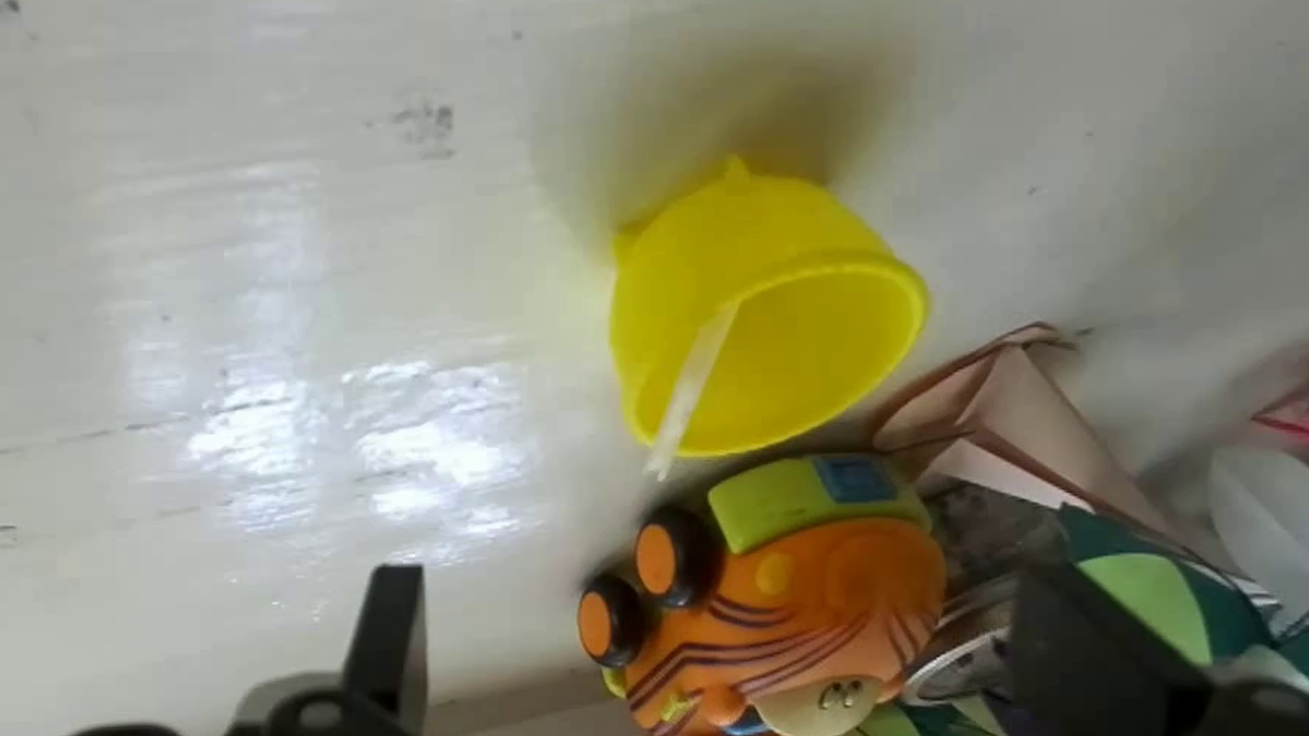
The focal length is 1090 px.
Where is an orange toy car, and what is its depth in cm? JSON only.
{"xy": [791, 627], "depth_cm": 29.9}
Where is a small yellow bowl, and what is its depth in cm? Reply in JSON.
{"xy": [753, 242], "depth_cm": 18.2}
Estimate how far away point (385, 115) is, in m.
0.169
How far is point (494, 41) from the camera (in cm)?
16.2
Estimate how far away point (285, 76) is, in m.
0.157
